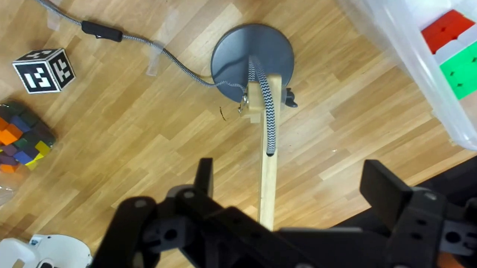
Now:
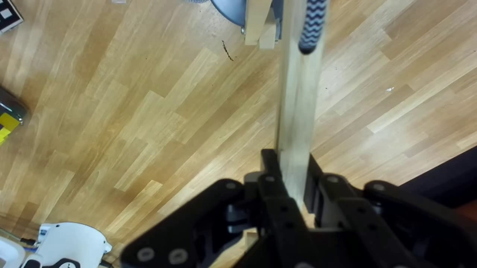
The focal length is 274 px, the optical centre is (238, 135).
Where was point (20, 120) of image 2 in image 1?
[51, 146]
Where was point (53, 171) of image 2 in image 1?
[60, 188]
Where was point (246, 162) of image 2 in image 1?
[225, 194]
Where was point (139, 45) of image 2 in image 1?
[158, 103]
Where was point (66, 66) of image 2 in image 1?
[98, 110]
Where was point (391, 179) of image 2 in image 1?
[336, 215]
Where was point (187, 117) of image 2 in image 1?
[184, 155]
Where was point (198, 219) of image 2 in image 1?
on the gripper
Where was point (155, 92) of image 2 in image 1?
[163, 135]
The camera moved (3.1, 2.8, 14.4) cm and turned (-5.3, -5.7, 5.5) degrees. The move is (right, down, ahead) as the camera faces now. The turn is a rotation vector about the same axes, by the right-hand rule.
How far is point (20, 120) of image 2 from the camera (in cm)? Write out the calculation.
Match in image 1: (51, 146)
Lens distortion: small
Corrected for the turn = (51, 146) rotated by (5.3, 5.7, -5.5) degrees = (89, 136)
Parallax in x = 89 − 20 = 69 px
Pixels from centre = 89 − 238 = -149 px
Depth = (focal length × move right − pixels from centre × move ahead) ÷ parallax = (274 × 3.1 − (-149) × 14.4) ÷ 69 = (849.4 − (-2145.6)) ÷ 69 = 2995 ÷ 69 = 43.4 cm
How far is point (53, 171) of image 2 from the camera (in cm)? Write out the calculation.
Match in image 1: (60, 188)
Lens distortion: small
Corrected for the turn = (60, 188) rotated by (5.3, 5.7, -5.5) degrees = (103, 174)
Parallax in x = 103 − 53 = 50 px
Pixels from centre = 103 − 238 = -135 px
Depth = (focal length × move right − pixels from centre × move ahead) ÷ parallax = (274 × 3.1 − (-135) × 14.4) ÷ 50 = (849.4 − (-1944)) ÷ 50 = 2793.4 ÷ 50 = 55.9 cm
